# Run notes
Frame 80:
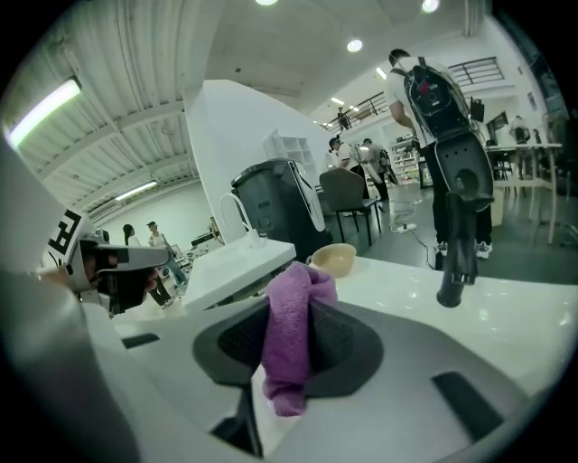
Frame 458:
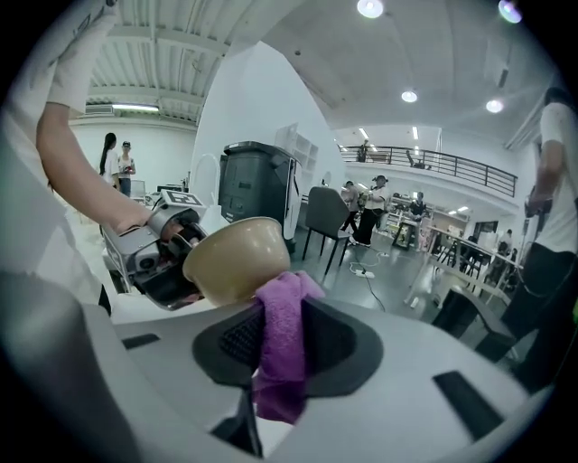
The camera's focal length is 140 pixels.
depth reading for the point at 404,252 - 2395 mm
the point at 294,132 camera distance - 1855 mm
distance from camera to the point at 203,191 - 1028 mm
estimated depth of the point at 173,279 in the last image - 140 mm
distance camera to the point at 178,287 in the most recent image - 141 mm
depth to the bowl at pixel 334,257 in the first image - 354 mm
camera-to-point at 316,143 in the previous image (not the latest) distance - 2788 mm
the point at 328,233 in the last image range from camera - 1143 mm
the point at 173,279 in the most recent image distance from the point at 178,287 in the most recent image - 11 mm
